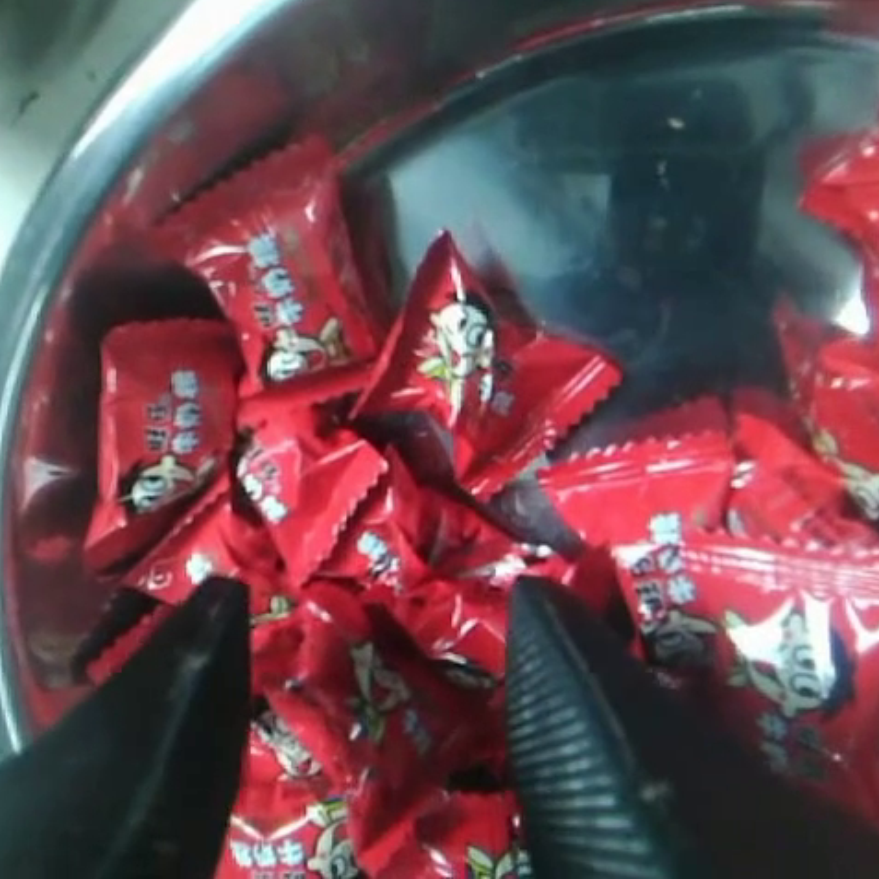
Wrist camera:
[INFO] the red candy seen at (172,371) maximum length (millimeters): 36
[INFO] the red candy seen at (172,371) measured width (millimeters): 20
